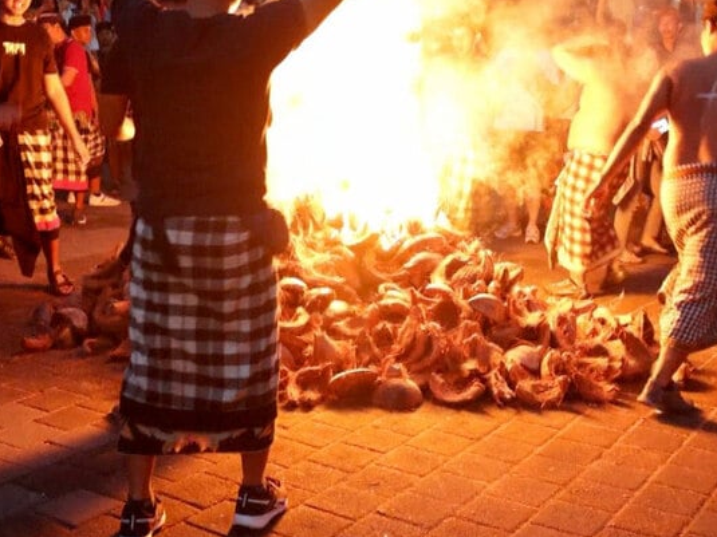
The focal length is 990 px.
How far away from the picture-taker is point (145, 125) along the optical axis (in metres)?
3.25

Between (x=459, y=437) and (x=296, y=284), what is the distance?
168cm

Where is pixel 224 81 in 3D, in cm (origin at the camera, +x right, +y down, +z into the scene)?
(-42, -59, 310)

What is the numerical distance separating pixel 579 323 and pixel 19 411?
3.12 metres

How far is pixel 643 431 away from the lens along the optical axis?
459 centimetres

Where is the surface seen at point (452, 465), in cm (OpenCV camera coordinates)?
(40, 83, 417)

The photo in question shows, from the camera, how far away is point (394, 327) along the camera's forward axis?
5510 millimetres

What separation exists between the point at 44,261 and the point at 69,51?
2789 mm

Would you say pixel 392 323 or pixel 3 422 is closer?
pixel 3 422

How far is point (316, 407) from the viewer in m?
4.93

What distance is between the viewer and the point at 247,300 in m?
3.32

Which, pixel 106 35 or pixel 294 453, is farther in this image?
pixel 106 35

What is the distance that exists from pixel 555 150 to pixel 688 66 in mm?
5104

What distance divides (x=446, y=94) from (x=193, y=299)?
6118 millimetres

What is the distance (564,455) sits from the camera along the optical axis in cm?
428

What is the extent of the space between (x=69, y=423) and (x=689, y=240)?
125 inches

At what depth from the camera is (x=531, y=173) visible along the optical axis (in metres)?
10.0

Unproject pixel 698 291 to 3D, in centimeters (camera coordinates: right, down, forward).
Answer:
(169, 11, 485)

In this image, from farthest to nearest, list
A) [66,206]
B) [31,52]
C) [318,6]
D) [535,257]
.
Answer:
[66,206] > [535,257] > [31,52] > [318,6]

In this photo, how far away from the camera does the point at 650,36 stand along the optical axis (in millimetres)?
8794

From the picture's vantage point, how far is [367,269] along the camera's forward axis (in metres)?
6.29

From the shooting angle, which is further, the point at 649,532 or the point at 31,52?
the point at 31,52

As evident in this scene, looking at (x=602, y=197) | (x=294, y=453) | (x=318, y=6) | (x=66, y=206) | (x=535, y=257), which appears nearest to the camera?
(x=318, y=6)
